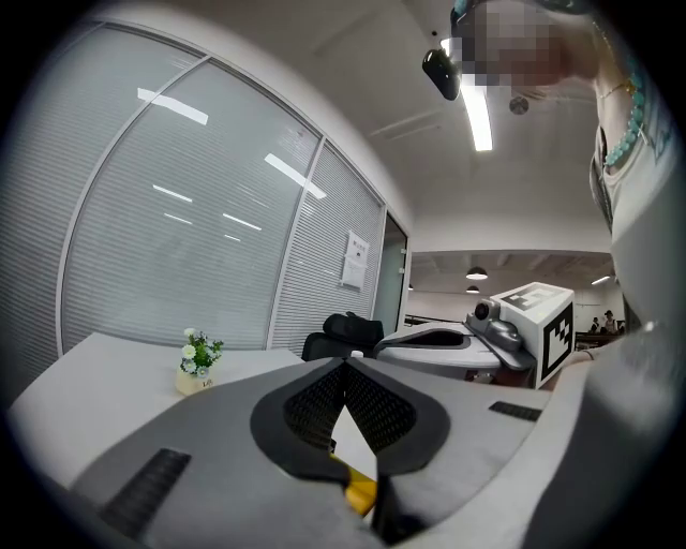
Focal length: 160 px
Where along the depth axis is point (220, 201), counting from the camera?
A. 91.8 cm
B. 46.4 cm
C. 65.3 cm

C. 65.3 cm

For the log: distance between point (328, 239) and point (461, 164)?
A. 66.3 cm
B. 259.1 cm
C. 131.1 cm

B. 259.1 cm

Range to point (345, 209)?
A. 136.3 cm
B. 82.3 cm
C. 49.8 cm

A. 136.3 cm

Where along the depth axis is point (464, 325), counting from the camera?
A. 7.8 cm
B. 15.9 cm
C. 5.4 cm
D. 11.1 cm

B. 15.9 cm

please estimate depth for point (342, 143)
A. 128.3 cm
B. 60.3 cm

A. 128.3 cm

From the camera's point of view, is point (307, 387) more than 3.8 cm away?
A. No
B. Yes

B. Yes

